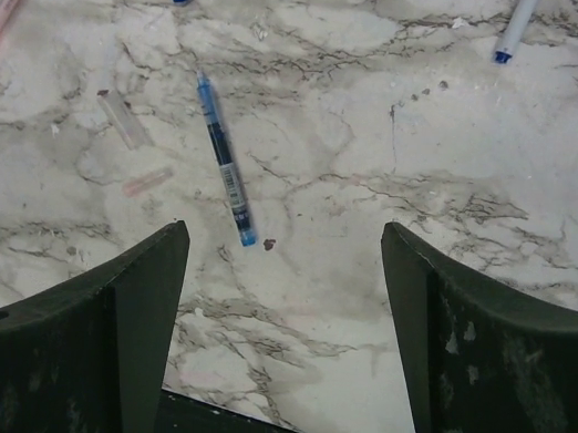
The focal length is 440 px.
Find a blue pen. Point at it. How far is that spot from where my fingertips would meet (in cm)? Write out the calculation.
Where the fingertips would meet: pixel (283, 231), depth ≈ 14.9 cm
Blue pen: pixel (228, 171), depth ≈ 28.7 cm
Forward = object depth - fingertip depth = 28.7 - 14.9 = 13.8 cm
Right of the fingertips ≈ -4.1 cm
Down from the fingertips ≈ -2.2 cm
Straight-line distance = √(forward² + right² + down²) = √(13.8² + (-4.1)² + (-2.2)²) = 14.6 cm
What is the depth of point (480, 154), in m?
0.28
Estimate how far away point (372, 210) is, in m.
0.29
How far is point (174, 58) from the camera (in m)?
0.29
